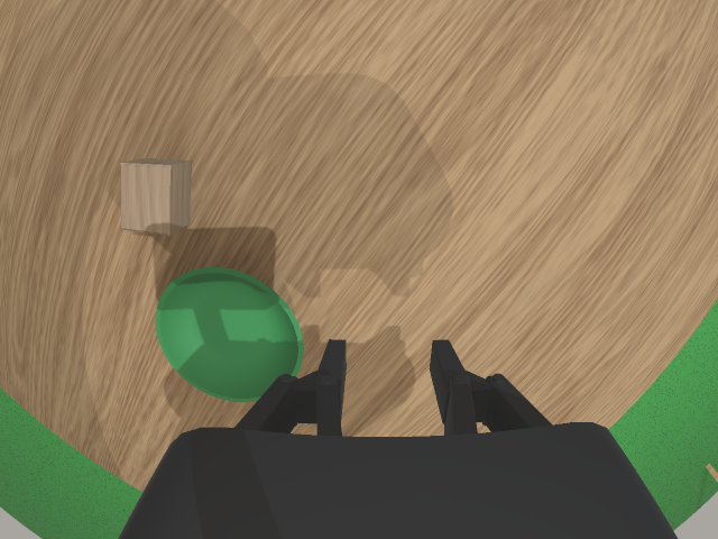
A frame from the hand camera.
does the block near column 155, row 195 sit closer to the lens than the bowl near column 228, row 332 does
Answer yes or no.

yes

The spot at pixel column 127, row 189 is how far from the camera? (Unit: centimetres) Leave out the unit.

15.1

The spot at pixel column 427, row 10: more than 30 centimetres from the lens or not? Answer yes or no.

no

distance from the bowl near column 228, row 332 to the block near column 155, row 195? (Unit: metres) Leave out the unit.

0.091

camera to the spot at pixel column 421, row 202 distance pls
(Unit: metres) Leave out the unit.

0.184

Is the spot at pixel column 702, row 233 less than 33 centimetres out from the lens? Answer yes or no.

yes

